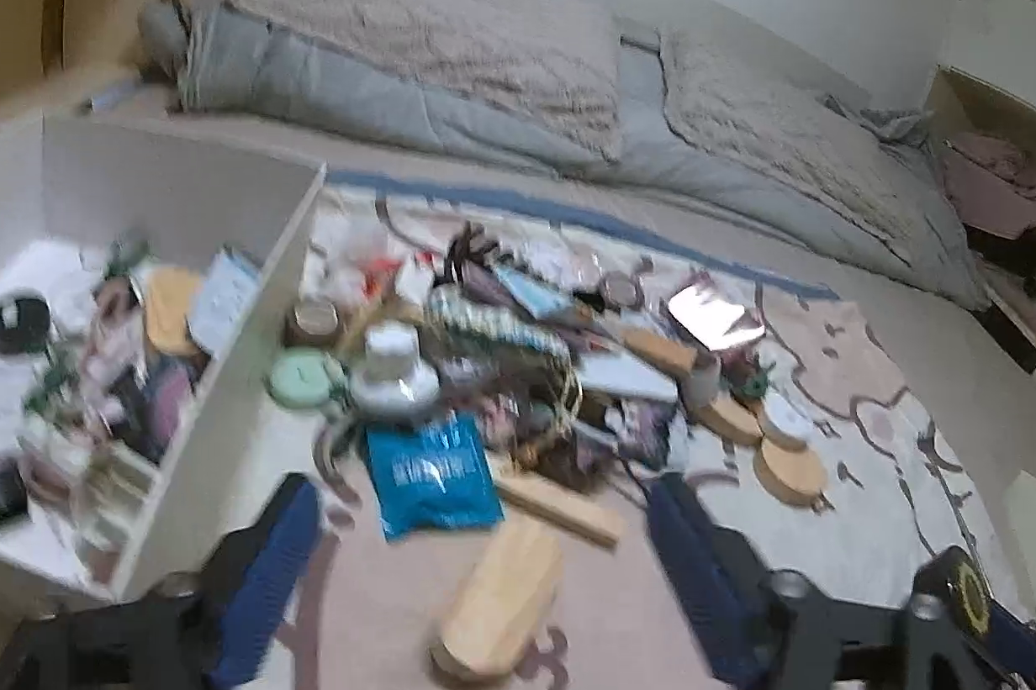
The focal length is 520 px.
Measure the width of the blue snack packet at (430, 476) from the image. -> 6.2cm
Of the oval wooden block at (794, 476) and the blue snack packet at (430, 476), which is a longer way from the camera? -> the oval wooden block
